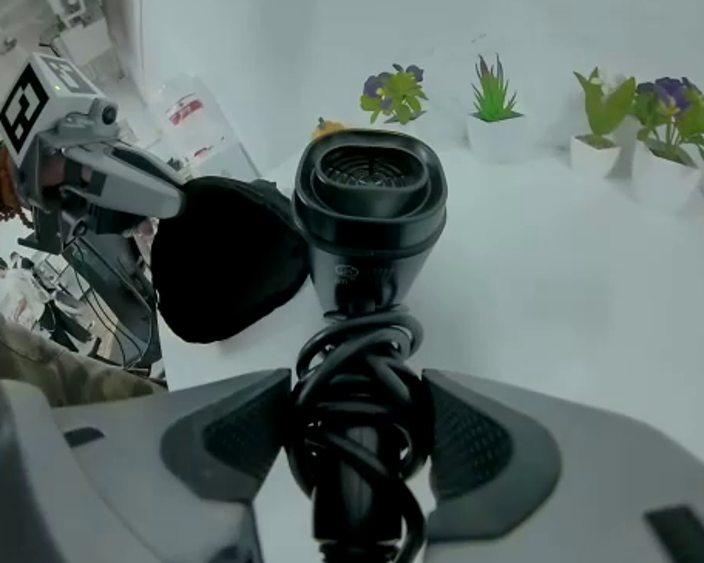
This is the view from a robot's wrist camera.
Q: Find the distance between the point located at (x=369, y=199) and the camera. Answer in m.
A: About 0.089 m
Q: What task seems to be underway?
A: Putting a corded device into a black bag
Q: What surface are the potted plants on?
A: A plain white tabletop
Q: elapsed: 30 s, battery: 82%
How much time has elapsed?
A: 30 seconds have elapsed.
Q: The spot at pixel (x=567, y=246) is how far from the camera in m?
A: About 0.177 m
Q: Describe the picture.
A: A gripper holds a black hair-dryer-like device wrapped in its cord, while another gripper holds a black cloth bag near a row of small potted plants on a white table.
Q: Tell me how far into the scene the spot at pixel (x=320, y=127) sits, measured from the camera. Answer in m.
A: About 0.507 m
